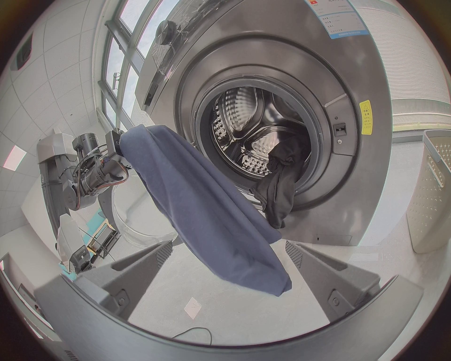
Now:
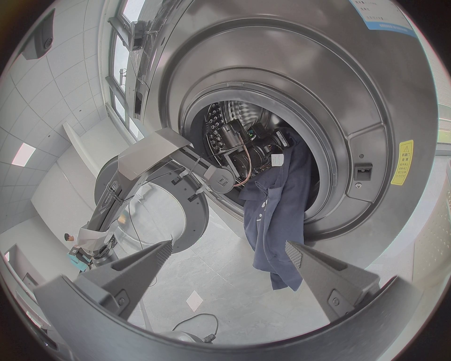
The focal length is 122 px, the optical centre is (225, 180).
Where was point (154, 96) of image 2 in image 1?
[171, 88]
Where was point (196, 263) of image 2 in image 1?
[197, 260]
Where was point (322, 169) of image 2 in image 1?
[311, 131]
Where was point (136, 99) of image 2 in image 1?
[149, 89]
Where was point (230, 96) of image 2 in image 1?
[242, 83]
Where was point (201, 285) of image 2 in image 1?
[205, 281]
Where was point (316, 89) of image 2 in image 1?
[300, 77]
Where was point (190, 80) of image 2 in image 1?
[209, 72]
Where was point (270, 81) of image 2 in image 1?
[271, 73]
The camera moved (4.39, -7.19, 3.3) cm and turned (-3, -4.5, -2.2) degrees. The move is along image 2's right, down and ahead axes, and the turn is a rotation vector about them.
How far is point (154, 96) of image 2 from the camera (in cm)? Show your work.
In image 1: (171, 88)
Lens distortion: too large to triangulate
Depth by eye ~ 20.5 cm
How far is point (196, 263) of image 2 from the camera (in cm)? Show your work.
In image 1: (197, 260)
Lens distortion: too large to triangulate
Depth by eye ~ 66.5 cm
